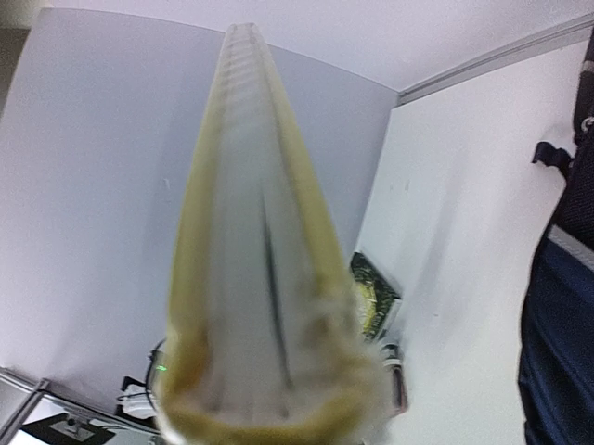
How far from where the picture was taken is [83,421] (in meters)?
0.696

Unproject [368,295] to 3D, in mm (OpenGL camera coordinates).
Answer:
(149, -138, -592)

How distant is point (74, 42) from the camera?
0.574 m

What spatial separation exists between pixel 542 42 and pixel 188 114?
0.672m

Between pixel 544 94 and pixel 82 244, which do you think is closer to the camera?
pixel 544 94

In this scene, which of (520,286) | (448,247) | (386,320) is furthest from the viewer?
(386,320)

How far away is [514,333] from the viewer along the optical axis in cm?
26.7

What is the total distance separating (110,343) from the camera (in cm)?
68.4

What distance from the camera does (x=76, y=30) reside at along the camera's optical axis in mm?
569

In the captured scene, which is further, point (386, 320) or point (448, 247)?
point (386, 320)

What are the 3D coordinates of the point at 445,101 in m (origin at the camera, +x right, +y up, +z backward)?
(0.278, 0.219, -0.501)

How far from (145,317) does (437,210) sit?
0.669 meters

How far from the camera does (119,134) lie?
629 mm

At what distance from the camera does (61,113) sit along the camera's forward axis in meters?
0.593

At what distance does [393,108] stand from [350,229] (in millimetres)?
326

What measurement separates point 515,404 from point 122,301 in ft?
2.526

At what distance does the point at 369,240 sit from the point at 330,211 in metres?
0.125

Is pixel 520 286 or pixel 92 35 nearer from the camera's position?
pixel 520 286

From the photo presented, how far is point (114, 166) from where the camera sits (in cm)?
63.6

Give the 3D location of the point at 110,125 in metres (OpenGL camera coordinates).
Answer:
(-0.405, 0.221, -0.623)

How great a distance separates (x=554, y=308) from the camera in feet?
0.680

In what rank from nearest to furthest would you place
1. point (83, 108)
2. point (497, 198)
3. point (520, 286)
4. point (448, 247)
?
1. point (520, 286)
2. point (497, 198)
3. point (448, 247)
4. point (83, 108)

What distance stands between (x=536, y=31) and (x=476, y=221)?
0.295m
